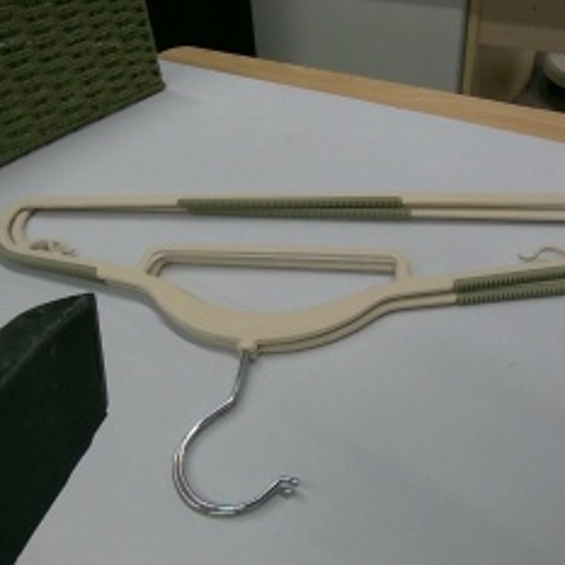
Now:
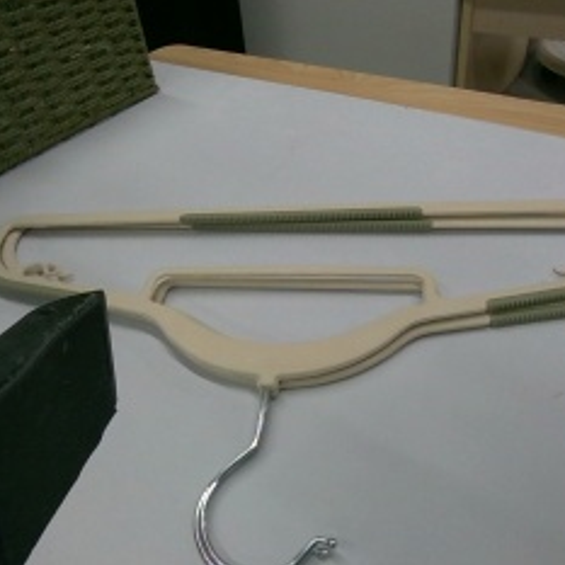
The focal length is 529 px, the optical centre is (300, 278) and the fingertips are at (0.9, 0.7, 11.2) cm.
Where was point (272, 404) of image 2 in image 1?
[251, 366]
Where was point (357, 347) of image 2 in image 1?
[332, 318]
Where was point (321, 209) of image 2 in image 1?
[308, 196]
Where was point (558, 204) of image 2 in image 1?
[528, 198]
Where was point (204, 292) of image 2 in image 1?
[196, 268]
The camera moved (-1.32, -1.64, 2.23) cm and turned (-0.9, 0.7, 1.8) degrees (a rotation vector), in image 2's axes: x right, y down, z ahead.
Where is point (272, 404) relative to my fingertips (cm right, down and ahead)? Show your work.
In image 1: (251, 366)
Lens distortion: small
With the camera's turn undone = (251, 366) rotated by (0.9, -0.7, -1.8) degrees = (247, 359)
Shift in y = 359 − 404 = -45 px
Pixels from centre = 359 − 278 = 81 px
Depth = (focal length × move down − pixels from centre × move ahead) ÷ shift = (529 × (-1.64) − 81 × 2.23) ÷ (-45) = (-867.56 − 180.63) ÷ (-45) = -1048.19 ÷ (-45) = 23.3 cm
Right of the camera = (x − centre x) × depth ÷ focal length = (272 − 300) × 23.3 ÷ 529 = -1.2 cm
Down from the camera = (y − centre y) × depth ÷ focal length = (404 − 278) × 23.3 ÷ 529 = 5.5 cm
From the fingertips = (right, down, depth) − fingertips = (-1.2, 5.5, 23.3) − (0.9, 0.7, 11.2) = (-2.1, 4.8, 12.1) cm
Would closing now pinch that exact spot? no
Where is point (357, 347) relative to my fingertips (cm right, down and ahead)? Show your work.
In image 1: (332, 318)
Lens distortion: small
With the camera's turn undone = (332, 318) rotated by (0.9, -0.7, -1.8) degrees = (327, 309)
Shift in y = 309 − 347 = -38 px
Pixels from centre = 309 − 278 = 31 px
Depth = (focal length × move down − pixels from centre × move ahead) ÷ shift = (529 × (-1.64) − 31 × 2.23) ÷ (-38) = (-867.56 − 69.13) ÷ (-38) = -936.69 ÷ (-38) = 24.6 cm
Right of the camera = (x − centre x) × depth ÷ focal length = (357 − 300) × 24.6 ÷ 529 = 2.7 cm
Down from the camera = (y − centre y) × depth ÷ focal length = (347 − 278) × 24.6 ÷ 529 = 3.2 cm
From the fingertips = (right, down, depth) − fingertips = (2.7, 3.2, 24.6) − (0.9, 0.7, 11.2) = (1.8, 2.5, 13.4) cm
Would closing now pinch that exact spot? no
